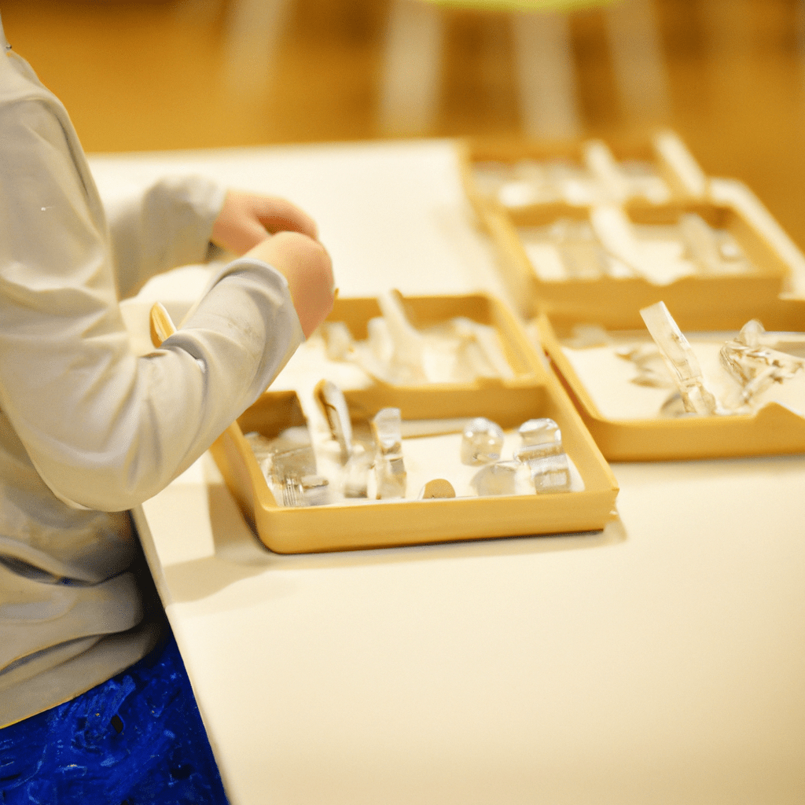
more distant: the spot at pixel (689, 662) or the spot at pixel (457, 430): the spot at pixel (457, 430)
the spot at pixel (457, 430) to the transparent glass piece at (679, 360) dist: 158 mm
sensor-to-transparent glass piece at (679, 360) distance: 1006 mm
